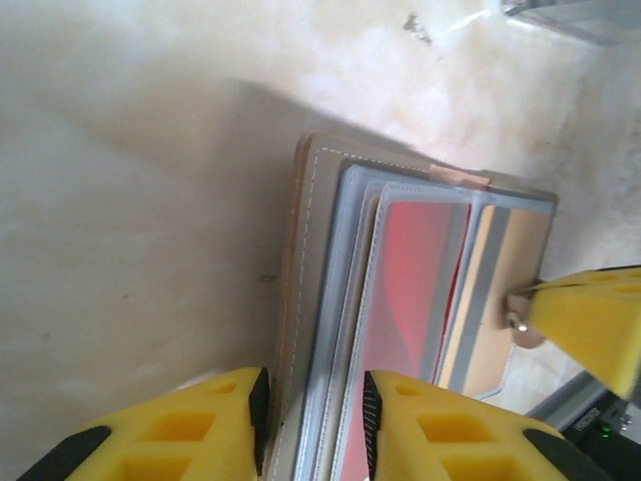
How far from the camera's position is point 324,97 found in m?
0.10

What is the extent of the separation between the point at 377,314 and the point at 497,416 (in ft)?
0.15

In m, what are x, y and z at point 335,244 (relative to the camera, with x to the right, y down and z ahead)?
(0.005, 0.000, 0.093)

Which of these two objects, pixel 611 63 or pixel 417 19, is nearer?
pixel 417 19

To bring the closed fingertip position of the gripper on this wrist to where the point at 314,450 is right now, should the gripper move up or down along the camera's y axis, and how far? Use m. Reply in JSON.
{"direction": "down", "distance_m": 0.020}

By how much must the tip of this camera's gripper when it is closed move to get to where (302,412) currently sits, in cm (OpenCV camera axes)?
(-0.4, 0.8, 0.5)

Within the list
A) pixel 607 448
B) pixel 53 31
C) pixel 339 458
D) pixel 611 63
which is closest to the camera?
pixel 53 31

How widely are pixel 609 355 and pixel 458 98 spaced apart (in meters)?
0.10

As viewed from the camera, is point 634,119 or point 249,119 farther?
point 634,119

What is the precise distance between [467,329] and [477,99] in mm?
85

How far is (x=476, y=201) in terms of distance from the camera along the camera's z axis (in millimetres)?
133

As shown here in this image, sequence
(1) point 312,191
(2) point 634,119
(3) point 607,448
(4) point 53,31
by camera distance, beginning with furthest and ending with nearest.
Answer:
(3) point 607,448, (2) point 634,119, (1) point 312,191, (4) point 53,31

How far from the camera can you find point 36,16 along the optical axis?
65 millimetres

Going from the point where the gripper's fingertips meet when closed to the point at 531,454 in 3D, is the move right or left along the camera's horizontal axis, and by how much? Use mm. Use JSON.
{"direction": "right", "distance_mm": 30}

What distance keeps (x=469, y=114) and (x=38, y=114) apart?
0.422ft

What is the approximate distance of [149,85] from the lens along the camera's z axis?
0.08 meters

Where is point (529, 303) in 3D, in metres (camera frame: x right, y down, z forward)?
(0.086, 0.024, 0.156)

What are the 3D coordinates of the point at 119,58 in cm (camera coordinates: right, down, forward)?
(-3.7, -3.5, 7.3)

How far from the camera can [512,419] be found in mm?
66

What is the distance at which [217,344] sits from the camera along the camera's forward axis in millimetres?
101

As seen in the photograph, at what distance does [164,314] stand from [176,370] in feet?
0.05

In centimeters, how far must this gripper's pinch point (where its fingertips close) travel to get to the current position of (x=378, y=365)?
2.7

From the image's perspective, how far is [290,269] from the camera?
91 millimetres

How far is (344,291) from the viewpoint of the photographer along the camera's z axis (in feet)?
0.32

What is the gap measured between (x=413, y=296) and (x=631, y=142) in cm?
22.4

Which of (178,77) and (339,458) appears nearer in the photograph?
(178,77)

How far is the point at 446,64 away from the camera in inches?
4.99
